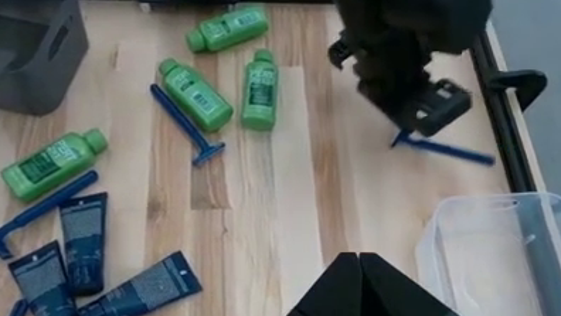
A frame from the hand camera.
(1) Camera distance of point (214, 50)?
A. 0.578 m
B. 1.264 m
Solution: A.
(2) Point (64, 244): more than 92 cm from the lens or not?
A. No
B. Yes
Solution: A.
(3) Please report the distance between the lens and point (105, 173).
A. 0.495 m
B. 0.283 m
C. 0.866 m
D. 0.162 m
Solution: A.
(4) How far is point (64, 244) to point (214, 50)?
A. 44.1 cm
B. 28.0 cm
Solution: B.
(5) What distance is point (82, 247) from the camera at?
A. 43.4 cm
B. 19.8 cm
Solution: A.
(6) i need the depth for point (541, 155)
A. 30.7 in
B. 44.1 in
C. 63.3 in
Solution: C.
